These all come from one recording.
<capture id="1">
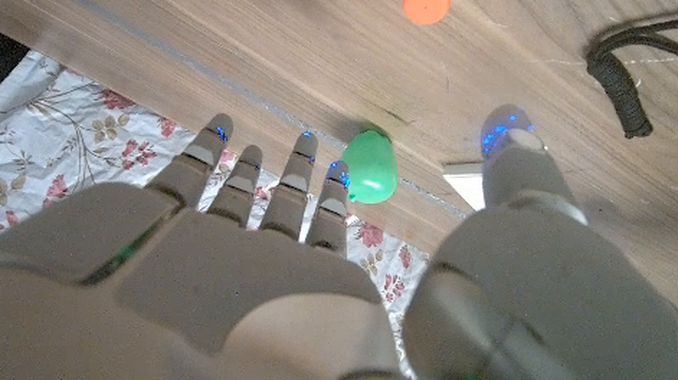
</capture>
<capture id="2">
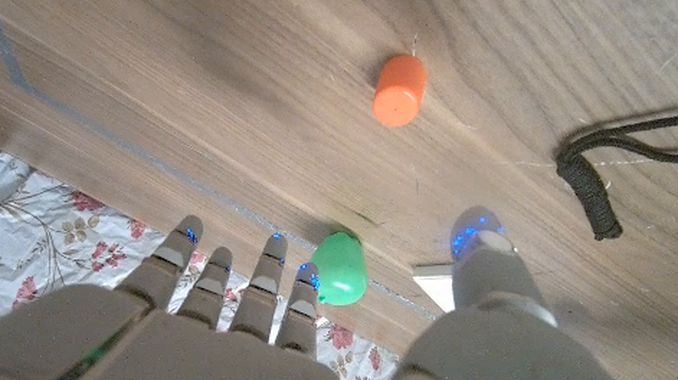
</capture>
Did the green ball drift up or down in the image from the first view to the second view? Down.
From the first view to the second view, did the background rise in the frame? No.
